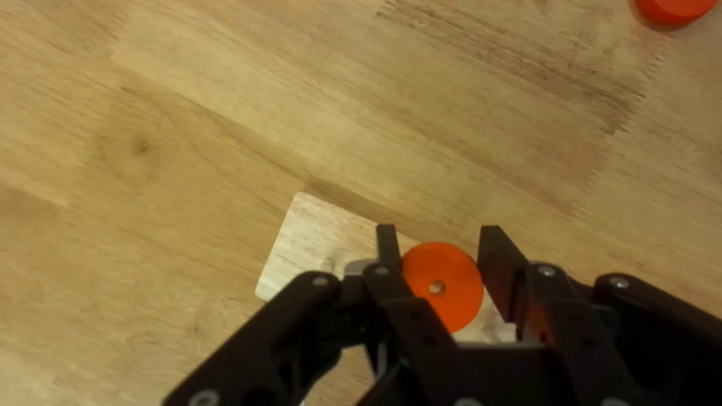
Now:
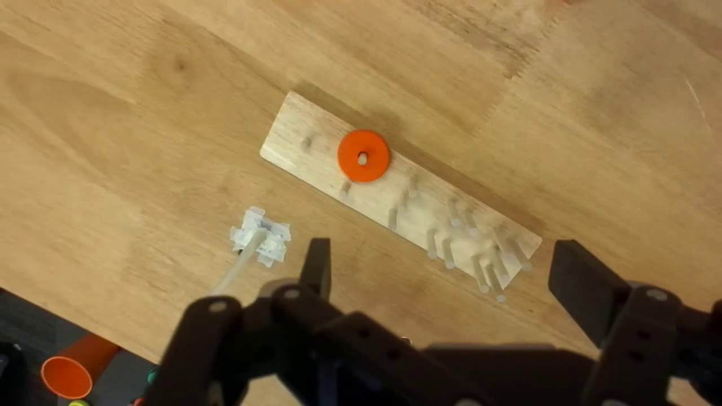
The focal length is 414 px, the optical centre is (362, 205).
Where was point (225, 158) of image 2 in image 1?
[200, 280]
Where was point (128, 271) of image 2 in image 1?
out of view
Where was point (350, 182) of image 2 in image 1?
hidden
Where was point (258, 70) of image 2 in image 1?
[256, 146]
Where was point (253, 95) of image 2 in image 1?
[248, 181]
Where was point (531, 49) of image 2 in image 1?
[634, 95]
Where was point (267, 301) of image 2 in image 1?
on the gripper
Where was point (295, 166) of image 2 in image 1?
hidden
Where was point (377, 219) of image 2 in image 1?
hidden
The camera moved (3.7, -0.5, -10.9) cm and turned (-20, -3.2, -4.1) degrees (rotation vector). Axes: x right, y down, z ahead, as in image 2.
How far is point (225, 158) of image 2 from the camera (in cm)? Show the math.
Same point in image 1: (200, 280)
Lens distortion: small
Corrected for the turn = (200, 280) rotated by (20, 3.2, 4.1) degrees = (226, 123)
Disparity in y = 123 - 158 = -35 px
Pixels from centre = 123 - 205 = -82 px
Depth = (focal length * move down - pixels from centre * move ahead) / disparity = (414 * (-0.5) - (-82) * (-10.9)) / (-35) = (-207 - 893.8) / (-35) = -1100.8 / (-35) = 31.5 cm
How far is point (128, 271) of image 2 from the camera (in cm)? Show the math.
Same point in image 1: out of view, so can't triangulate
Depth by eye ≈ 36.0 cm
